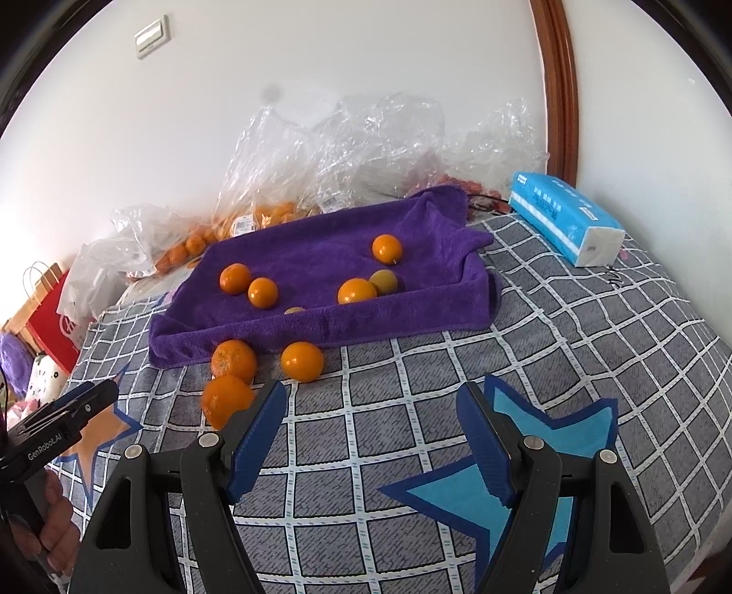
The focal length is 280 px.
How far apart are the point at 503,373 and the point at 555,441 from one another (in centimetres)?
6.4

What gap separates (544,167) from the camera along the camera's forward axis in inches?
18.65

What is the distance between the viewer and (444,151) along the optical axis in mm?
426

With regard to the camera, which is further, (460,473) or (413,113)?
(413,113)

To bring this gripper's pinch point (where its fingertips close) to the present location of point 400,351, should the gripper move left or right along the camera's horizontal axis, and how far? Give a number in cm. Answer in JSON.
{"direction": "right", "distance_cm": 2.1}

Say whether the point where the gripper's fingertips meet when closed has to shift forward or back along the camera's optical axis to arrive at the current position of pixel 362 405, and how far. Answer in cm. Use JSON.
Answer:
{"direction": "forward", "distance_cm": 5.9}

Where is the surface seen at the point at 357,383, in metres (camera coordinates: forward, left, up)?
(0.201, 0.010, -0.053)

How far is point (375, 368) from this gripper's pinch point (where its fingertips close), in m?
0.083

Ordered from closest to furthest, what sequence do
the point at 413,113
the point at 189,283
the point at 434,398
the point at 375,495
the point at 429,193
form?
the point at 375,495 < the point at 434,398 < the point at 413,113 < the point at 189,283 < the point at 429,193

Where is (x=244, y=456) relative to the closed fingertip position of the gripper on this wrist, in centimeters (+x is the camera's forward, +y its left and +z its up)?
(-6.3, 3.7, -0.5)

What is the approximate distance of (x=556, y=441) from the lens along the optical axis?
13.6 centimetres

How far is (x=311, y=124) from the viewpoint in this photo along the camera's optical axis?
42.0 cm

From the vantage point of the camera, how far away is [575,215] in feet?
0.762

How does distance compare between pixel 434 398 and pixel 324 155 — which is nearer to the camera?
pixel 434 398

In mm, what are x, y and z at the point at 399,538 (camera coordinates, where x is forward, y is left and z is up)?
(113, -15, -121)

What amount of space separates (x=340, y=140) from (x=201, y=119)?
0.309m

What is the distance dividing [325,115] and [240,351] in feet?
1.427

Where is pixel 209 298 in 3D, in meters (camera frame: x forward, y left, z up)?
(0.311, 0.203, 0.016)

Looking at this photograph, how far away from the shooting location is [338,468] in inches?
6.11

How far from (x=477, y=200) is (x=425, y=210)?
104 millimetres

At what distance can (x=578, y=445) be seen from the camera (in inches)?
5.06

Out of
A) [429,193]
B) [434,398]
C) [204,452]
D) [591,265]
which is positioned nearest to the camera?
[204,452]

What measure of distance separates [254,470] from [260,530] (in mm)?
102

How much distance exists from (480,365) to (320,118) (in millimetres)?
477

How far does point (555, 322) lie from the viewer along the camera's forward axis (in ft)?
0.674

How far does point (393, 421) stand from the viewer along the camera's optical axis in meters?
0.176

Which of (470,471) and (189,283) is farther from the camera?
(189,283)
